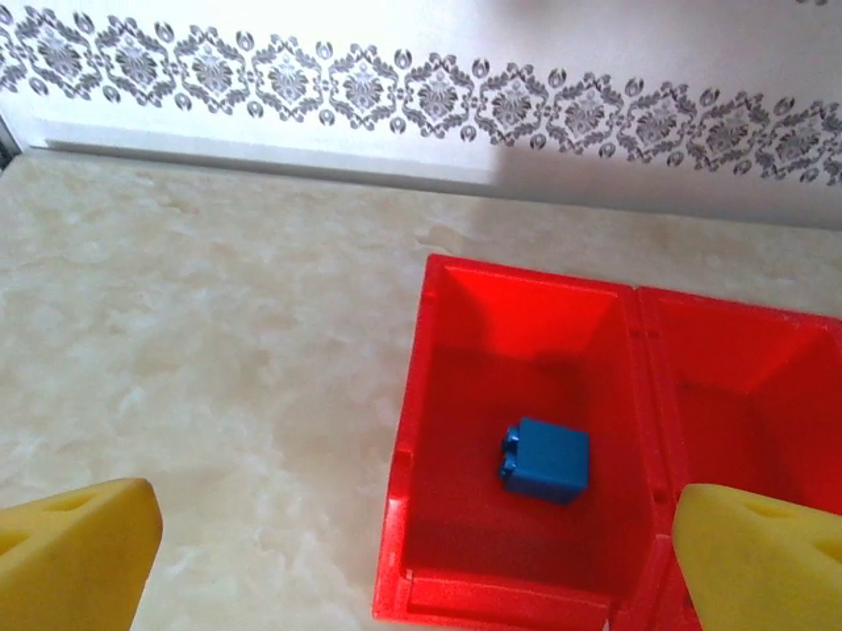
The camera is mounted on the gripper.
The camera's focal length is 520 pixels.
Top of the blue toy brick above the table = 3.5cm.
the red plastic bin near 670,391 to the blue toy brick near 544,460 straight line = 7.3cm.
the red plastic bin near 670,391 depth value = 25.4cm.
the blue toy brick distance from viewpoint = 27.5cm.
